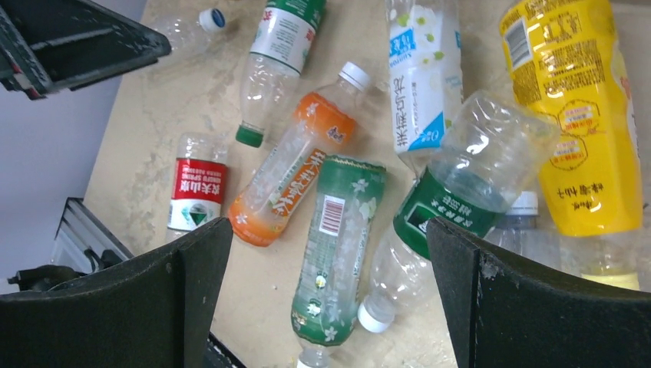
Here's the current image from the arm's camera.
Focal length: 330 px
Suppose a robot drags the yellow bottle at (579,100) a little to the left. Relative to the image, is that toward the centre or away from the centre?
Options: toward the centre | away from the centre
Answer:
toward the centre
Is the green bottle at (342,192)'s pixel column index in the image higher than the yellow bottle at (579,100)'s?
Options: yes | no
Answer:
no
